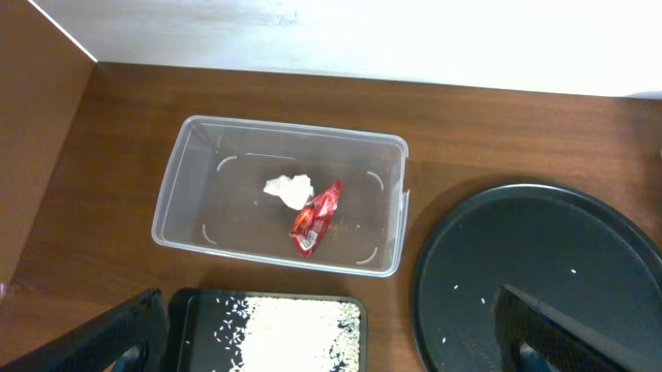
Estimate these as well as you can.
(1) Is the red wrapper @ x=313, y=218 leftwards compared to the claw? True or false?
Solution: true
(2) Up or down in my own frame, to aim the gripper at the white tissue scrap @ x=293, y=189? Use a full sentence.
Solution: To aim directly at the white tissue scrap @ x=293, y=189, the end effector must shift, in its own frame, down.
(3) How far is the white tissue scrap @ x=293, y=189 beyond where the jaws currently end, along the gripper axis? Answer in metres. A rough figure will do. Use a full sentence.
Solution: In the gripper's forward direction, the gap from the tips to the white tissue scrap @ x=293, y=189 measures 0.37 metres.
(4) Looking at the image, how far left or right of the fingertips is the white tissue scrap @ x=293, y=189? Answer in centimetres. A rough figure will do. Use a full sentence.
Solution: The horizontal offset in the image from the tool tip to the white tissue scrap @ x=293, y=189 is 6 centimetres to the left.
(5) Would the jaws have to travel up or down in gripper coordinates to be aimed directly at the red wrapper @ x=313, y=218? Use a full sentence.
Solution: In the gripper frame, the vertical direction toward the red wrapper @ x=313, y=218 is down.
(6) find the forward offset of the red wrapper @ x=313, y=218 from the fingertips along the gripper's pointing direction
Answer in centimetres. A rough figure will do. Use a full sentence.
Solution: The approach depth from the fingertips to the red wrapper @ x=313, y=218 is about 35 centimetres.
